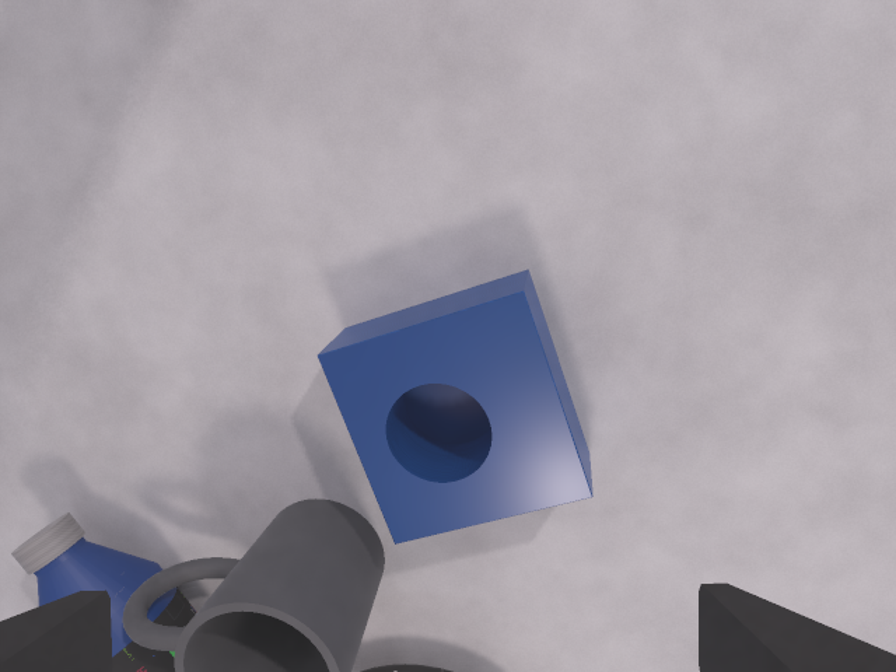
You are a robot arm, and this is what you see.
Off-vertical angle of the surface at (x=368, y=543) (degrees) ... 2 deg
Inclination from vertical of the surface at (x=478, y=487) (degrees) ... 90 deg
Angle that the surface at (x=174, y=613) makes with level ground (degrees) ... 87 deg
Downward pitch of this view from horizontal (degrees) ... 71 deg
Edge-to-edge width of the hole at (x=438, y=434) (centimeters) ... 4.4 centimeters
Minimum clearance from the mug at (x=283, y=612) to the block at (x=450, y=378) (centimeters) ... 2.6 centimeters
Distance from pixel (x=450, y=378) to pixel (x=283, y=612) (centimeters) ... 11.0 centimeters
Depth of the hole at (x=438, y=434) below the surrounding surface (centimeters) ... 3.8 centimeters
